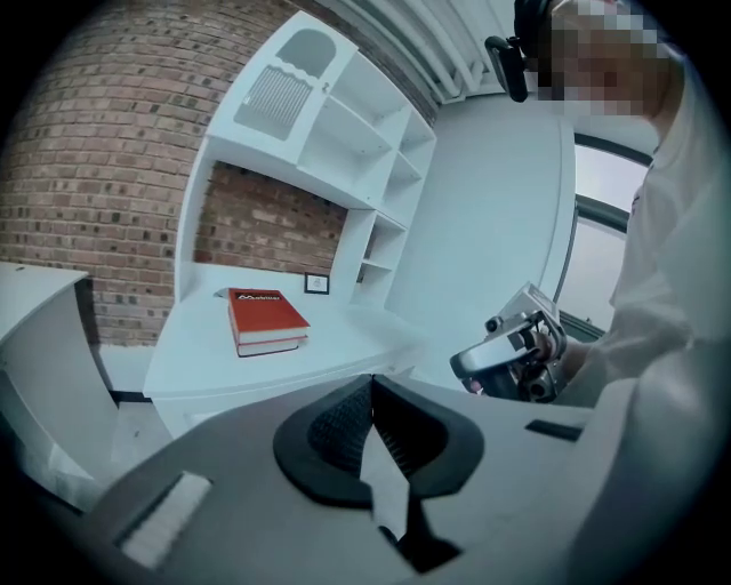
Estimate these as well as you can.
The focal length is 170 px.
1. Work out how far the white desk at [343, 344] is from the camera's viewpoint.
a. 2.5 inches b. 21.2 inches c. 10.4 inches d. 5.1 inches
b
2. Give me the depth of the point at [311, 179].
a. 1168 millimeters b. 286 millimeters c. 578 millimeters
c
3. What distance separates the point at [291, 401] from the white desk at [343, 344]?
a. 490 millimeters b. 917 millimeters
a
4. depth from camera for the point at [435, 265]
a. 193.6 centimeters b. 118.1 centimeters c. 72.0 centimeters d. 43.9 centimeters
b
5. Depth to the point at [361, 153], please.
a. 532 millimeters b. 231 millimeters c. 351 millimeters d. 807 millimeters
d
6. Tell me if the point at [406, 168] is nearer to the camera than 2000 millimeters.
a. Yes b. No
a
